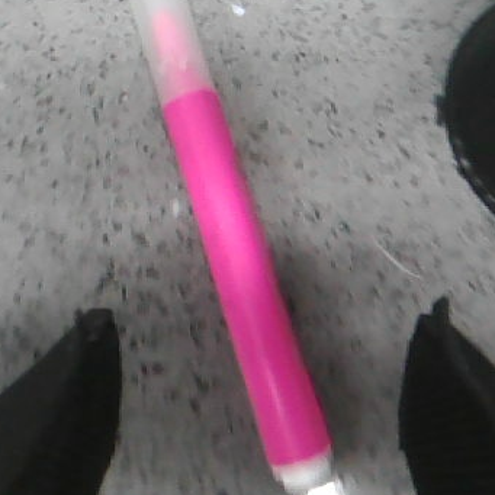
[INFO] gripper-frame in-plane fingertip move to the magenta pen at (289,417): right 0.006 meters / down 0.044 meters
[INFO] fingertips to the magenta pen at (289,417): 0.059 meters
